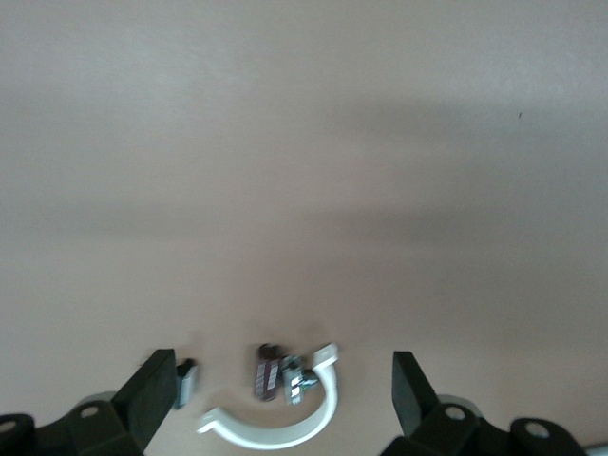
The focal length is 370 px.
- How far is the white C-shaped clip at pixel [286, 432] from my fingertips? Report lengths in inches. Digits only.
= 14.2
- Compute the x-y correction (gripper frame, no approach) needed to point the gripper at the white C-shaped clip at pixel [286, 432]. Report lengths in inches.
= 0.6 to the left, 8.7 down
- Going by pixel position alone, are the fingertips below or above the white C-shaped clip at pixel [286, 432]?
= above
